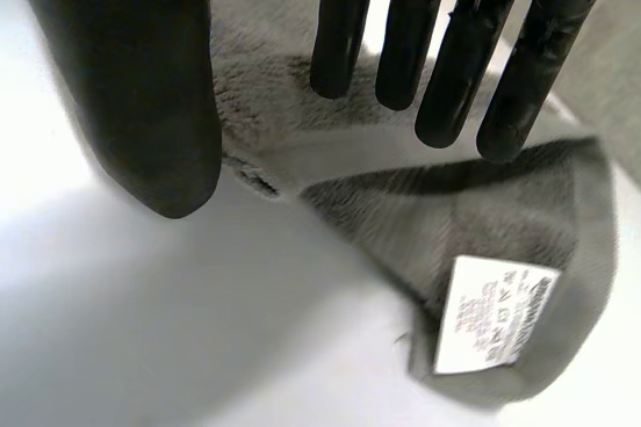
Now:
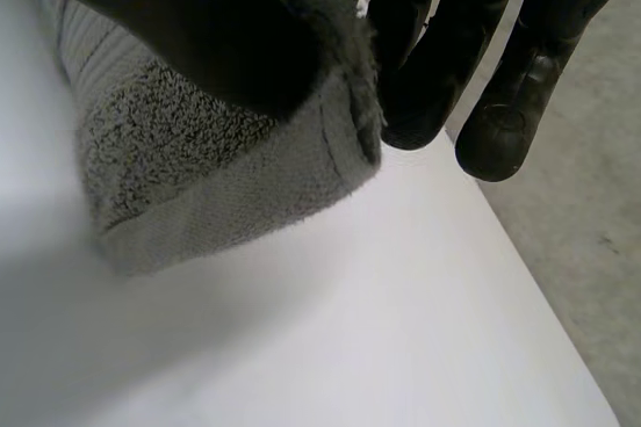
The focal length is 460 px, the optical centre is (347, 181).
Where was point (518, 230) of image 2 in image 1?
out of view
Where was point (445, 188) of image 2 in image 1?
[635, 219]
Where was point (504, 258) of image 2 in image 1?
out of view
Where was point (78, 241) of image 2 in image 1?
[413, 338]
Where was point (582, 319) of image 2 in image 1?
out of view
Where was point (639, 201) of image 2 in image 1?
out of view
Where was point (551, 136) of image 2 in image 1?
out of view
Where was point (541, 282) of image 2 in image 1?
out of view
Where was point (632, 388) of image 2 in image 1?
out of view
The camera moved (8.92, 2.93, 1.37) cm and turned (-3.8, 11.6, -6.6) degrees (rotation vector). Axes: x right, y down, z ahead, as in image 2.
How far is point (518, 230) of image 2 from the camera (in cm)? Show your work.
Match in image 1: out of view, so can't triangulate
Estimated depth: about 64.2 cm
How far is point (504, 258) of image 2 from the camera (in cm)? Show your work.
Match in image 1: out of view, so can't triangulate
Estimated depth: about 58.0 cm
